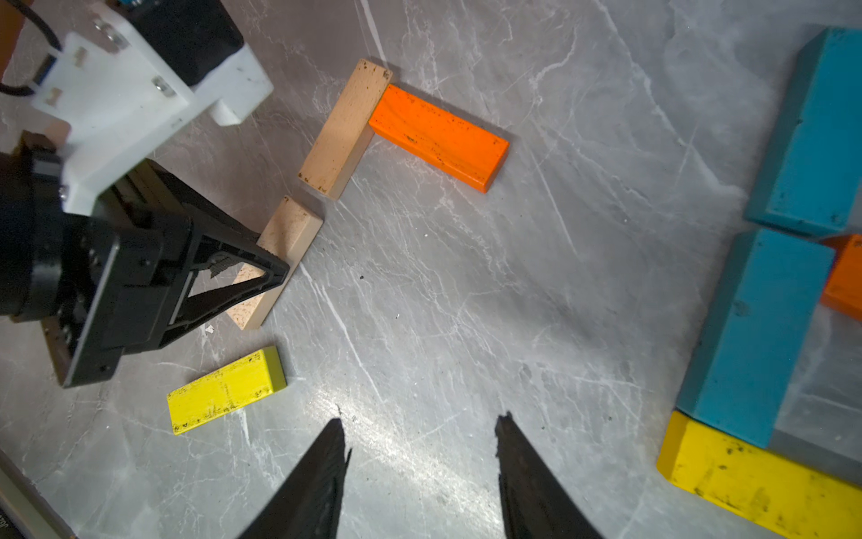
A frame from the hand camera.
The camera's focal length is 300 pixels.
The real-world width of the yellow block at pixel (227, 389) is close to 3.0 centimeters.
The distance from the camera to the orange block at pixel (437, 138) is 19.1 centimeters.
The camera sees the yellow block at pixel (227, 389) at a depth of 21.4 centimeters.
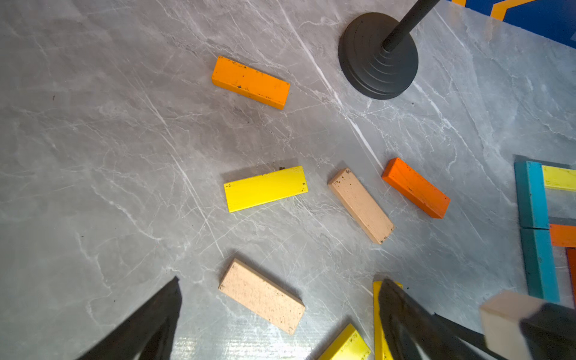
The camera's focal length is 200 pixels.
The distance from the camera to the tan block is 20.4 centimeters.
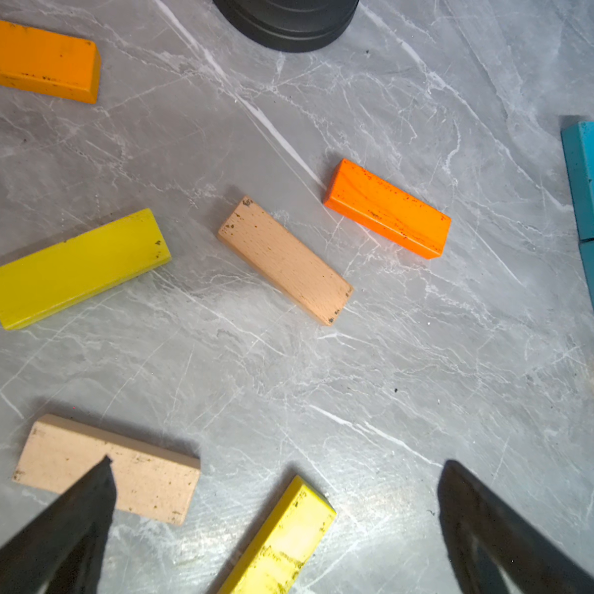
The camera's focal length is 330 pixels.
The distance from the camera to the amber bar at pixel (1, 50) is 17.9 centimeters.
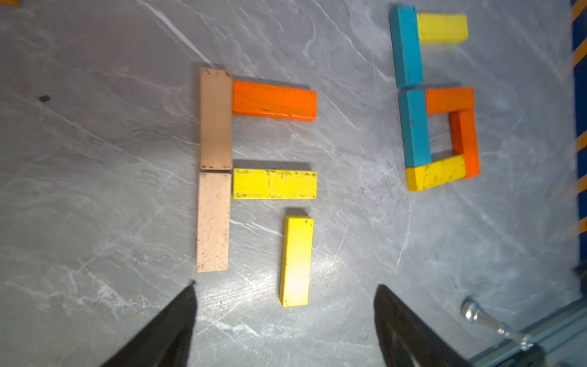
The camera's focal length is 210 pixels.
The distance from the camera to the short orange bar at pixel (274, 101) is 20.9 centimeters.
